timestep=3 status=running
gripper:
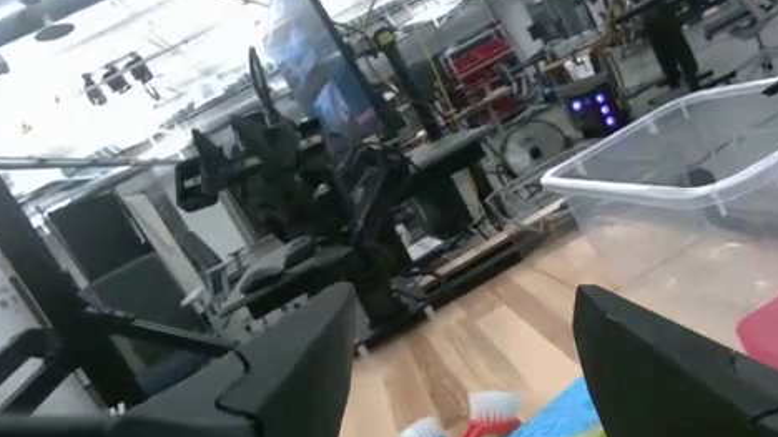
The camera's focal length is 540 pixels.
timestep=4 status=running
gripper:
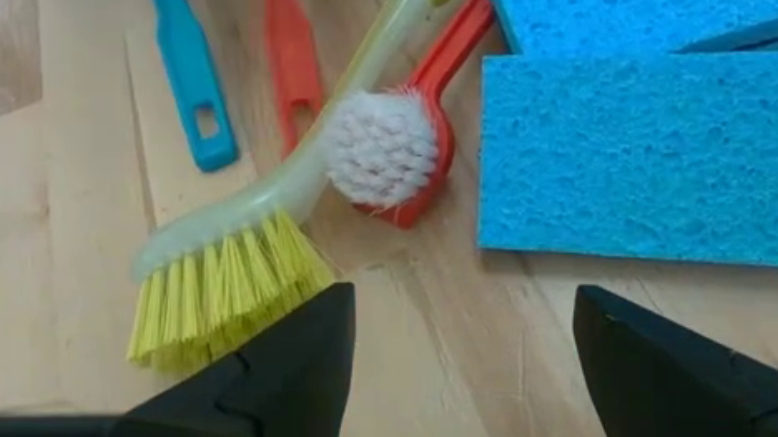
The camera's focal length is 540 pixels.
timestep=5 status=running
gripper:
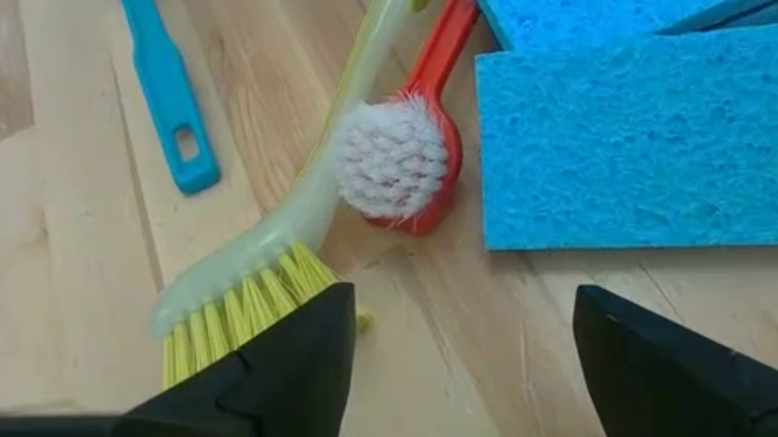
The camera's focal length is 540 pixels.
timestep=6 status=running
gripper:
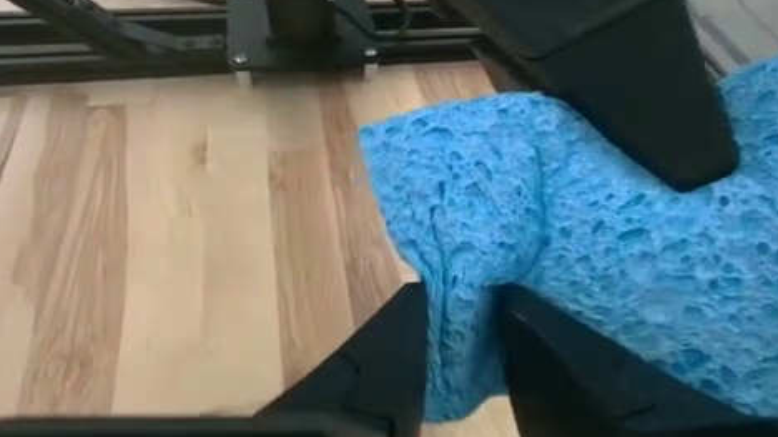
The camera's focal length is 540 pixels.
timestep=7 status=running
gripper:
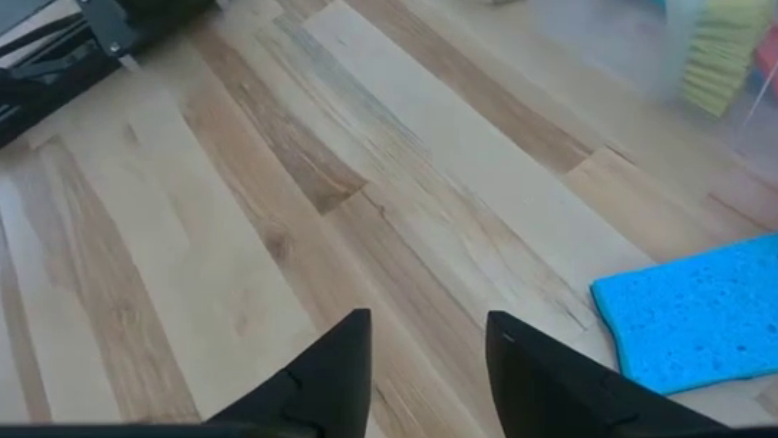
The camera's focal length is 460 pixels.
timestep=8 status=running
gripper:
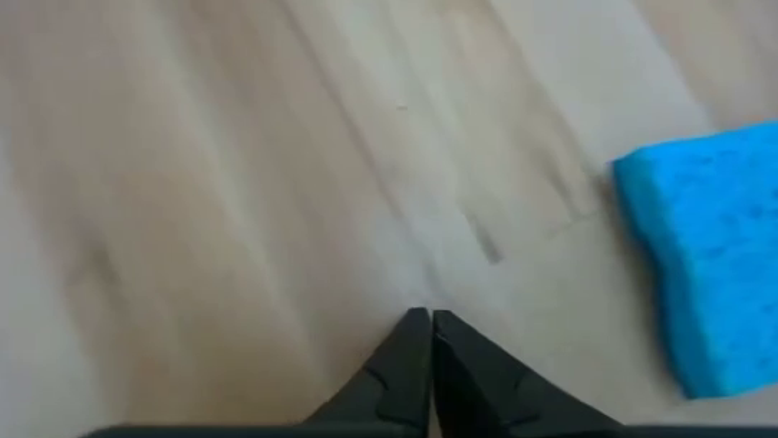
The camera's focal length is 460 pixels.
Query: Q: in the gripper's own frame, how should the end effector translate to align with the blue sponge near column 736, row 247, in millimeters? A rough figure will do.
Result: Right: 62 millimeters; up: 23 millimeters.
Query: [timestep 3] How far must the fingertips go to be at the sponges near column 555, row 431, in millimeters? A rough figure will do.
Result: 329 millimeters.
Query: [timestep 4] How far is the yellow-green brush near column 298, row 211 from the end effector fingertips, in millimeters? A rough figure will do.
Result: 91 millimeters.
